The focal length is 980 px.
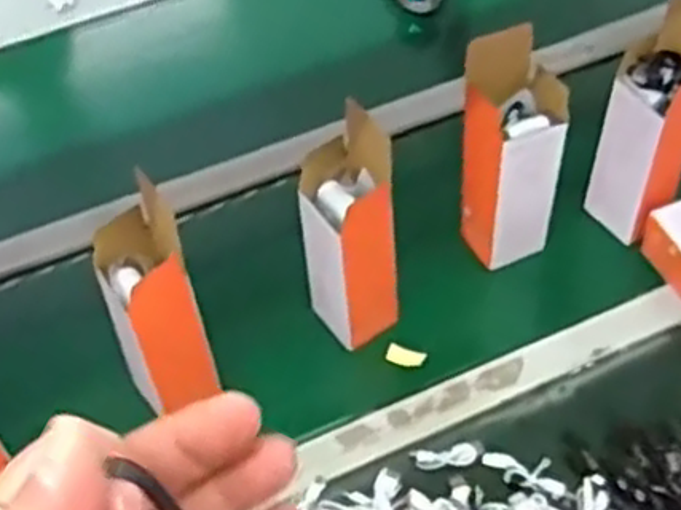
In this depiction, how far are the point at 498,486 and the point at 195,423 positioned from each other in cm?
56.7

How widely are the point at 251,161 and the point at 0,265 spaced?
0.274 metres

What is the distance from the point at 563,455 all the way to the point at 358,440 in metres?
0.175

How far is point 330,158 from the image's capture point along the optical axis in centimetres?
81.1

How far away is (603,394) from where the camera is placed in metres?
0.862

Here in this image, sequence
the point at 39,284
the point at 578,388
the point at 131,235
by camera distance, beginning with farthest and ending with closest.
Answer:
the point at 39,284 > the point at 578,388 > the point at 131,235

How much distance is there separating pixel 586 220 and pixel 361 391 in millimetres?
298

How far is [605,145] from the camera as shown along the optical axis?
36.41 inches

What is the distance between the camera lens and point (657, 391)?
2.830 ft

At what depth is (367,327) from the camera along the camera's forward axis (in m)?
0.914

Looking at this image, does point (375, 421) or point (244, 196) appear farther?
point (244, 196)

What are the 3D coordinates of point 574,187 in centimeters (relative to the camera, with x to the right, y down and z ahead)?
(24.2, -7.0, 101.3)

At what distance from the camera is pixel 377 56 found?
1255 mm

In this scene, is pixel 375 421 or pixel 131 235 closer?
pixel 131 235

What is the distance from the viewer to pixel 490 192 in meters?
0.887

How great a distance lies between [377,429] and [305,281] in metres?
0.169

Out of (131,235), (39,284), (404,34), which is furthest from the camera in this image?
(404,34)

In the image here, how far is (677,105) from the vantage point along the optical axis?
2.724ft

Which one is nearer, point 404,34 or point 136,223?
point 136,223

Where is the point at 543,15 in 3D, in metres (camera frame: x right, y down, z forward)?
(0.281, -0.332, 1.351)

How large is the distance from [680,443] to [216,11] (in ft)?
2.441

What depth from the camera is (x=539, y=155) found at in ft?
2.816

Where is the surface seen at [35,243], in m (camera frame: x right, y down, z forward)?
(-0.308, -0.012, 1.001)
